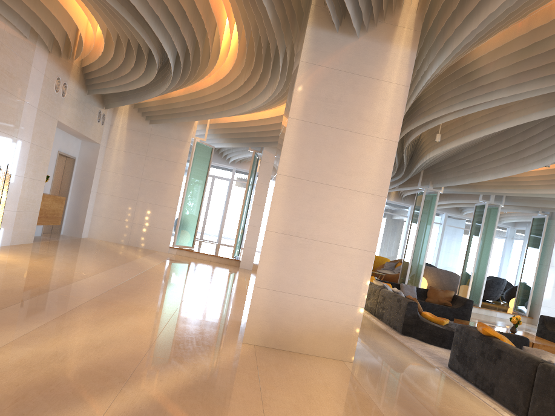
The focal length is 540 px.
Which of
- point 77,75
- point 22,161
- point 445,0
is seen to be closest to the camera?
point 445,0

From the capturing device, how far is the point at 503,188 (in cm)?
1433

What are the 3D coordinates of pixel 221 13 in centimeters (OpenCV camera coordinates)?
(-79, -275, 778)

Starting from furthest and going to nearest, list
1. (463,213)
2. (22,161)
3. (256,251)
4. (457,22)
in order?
1. (463,213)
2. (22,161)
3. (256,251)
4. (457,22)

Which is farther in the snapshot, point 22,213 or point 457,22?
point 22,213

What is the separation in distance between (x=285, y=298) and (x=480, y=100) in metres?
3.86

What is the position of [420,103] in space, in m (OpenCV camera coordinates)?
(2.40, -1.75, 8.99)

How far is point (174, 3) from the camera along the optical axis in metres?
6.88

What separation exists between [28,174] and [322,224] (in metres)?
6.93

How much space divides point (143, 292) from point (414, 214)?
36.0 feet

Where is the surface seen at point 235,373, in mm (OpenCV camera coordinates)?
(-358, 1420, 4551)

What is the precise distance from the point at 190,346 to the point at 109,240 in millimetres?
10905

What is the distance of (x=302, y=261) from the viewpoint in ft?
19.2

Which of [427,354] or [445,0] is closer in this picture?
[445,0]

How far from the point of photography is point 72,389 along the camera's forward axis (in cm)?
346

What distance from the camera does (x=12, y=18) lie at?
8.53 m

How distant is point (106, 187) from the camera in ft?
50.5

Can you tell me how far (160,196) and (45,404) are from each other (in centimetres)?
1262

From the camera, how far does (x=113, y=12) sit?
24.6ft

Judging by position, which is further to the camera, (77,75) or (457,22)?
(77,75)

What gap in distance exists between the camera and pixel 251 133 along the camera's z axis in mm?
15102

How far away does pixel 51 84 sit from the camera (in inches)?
421

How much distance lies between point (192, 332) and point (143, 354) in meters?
1.23
